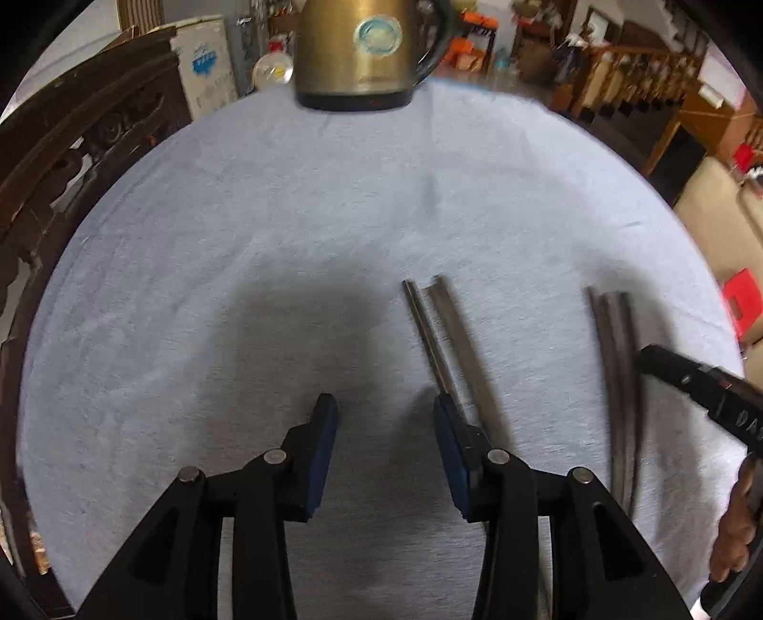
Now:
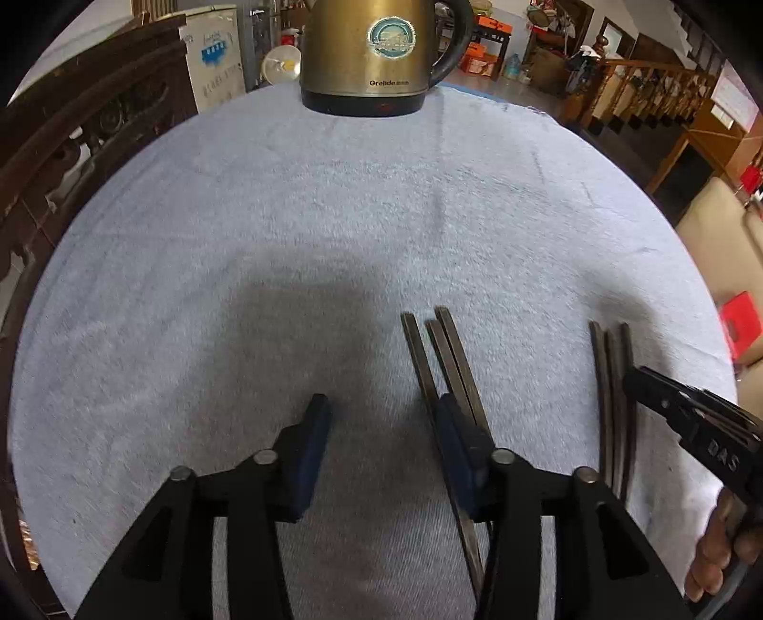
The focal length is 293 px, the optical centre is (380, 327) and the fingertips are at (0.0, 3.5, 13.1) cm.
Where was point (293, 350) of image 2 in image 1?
[299, 338]
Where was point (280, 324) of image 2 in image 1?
[286, 306]
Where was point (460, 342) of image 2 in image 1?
[460, 306]
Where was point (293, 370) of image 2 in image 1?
[300, 360]
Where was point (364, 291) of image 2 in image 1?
[365, 266]
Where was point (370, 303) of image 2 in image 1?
[371, 275]
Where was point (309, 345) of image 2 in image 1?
[315, 333]
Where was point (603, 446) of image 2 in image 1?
[611, 406]
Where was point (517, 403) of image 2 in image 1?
[521, 361]
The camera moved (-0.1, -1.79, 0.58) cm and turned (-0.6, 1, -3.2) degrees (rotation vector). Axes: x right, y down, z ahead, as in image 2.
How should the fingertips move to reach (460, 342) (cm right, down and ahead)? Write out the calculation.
Match in image 1: (460, 306)
Lens distortion: small
Corrected for the turn = (460, 306) rotated by (0.6, -1, 3.2) degrees = (456, 307)
Shift in y = 307 − 342 = -35 px
Pixels from centre = 307 − 327 = -20 px
Depth = (focal length × move down − pixels from centre × move ahead) / shift = (293 × (-1.79) − (-20) × 0.58) / (-35) = (-524.47 − (-11.6)) / (-35) = -512.87 / (-35) = 14.7 cm
Right of the camera = (x − centre x) × depth / focal length = (460 − 380) × 14.7 / 293 = 4.0 cm
Down from the camera = (y − centre y) × depth / focal length = (342 − 327) × 14.7 / 293 = 0.8 cm
Offset = (right, down, depth) − fingertips = (4.0, 0.8, 14.7) − (0.0, 3.5, 13.1) = (4.0, -2.7, 1.6) cm
Between the fingers? no
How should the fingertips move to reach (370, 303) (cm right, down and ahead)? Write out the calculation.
Match in image 1: (371, 275)
Lens distortion: small
Corrected for the turn = (371, 275) rotated by (0.6, -1, 3.2) degrees = (369, 271)
Shift in y = 271 − 303 = -32 px
Pixels from centre = 271 − 327 = -56 px
Depth = (focal length × move down − pixels from centre × move ahead) / shift = (293 × (-1.79) − (-56) × 0.58) / (-32) = (-524.47 − (-32.48)) / (-32) = -491.99 / (-32) = 15.4 cm
Right of the camera = (x − centre x) × depth / focal length = (370 − 380) × 15.4 / 293 = -0.5 cm
Down from the camera = (y − centre y) × depth / focal length = (303 − 327) × 15.4 / 293 = -1.3 cm
Offset = (right, down, depth) − fingertips = (-0.5, -1.3, 15.4) − (0.0, 3.5, 13.1) = (-0.5, -4.8, 2.3) cm
Between the fingers? no
